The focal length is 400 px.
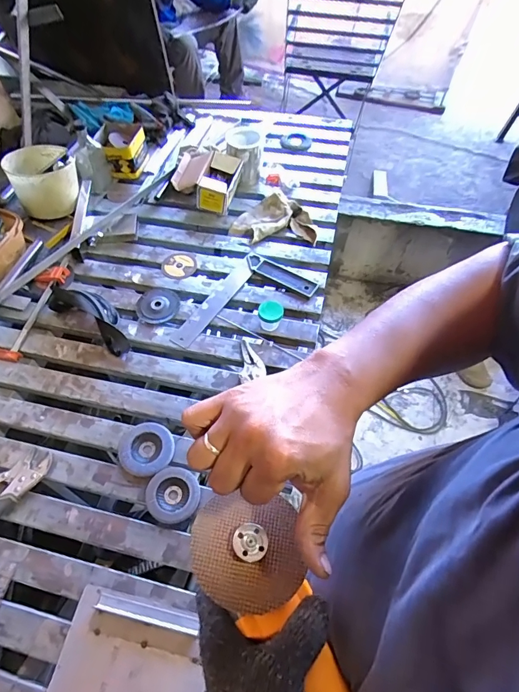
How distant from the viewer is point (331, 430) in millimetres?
304

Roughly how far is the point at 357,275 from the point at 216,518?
188.3 cm

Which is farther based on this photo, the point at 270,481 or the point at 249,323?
the point at 249,323

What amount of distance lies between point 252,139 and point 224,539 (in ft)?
3.411

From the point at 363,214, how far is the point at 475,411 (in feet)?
3.054

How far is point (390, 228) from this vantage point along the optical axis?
1.790 metres

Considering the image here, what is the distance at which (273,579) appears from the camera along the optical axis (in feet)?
1.045

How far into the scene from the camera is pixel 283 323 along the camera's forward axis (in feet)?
2.784

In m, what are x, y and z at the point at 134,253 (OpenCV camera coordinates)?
(-0.303, -0.222, 0.964)

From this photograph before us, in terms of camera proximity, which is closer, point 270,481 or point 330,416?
point 270,481

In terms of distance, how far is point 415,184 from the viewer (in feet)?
6.779

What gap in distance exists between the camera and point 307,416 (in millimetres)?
299

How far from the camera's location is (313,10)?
5.127 feet

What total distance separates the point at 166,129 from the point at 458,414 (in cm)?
146.7

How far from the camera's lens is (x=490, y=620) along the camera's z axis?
0.240m

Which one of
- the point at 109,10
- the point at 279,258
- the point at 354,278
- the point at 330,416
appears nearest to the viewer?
the point at 330,416

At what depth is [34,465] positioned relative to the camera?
0.651 meters

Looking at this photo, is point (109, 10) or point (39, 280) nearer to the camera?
point (39, 280)

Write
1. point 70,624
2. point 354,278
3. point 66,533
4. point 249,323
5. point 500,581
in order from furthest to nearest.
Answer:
point 354,278
point 249,323
point 66,533
point 70,624
point 500,581

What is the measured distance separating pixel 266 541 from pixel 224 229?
0.828 metres

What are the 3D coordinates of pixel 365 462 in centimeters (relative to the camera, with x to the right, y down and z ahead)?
(39.9, 44.6, 155.0)

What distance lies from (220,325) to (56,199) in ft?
1.664

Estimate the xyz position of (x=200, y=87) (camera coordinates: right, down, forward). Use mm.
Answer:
(-321, -1370, 2192)
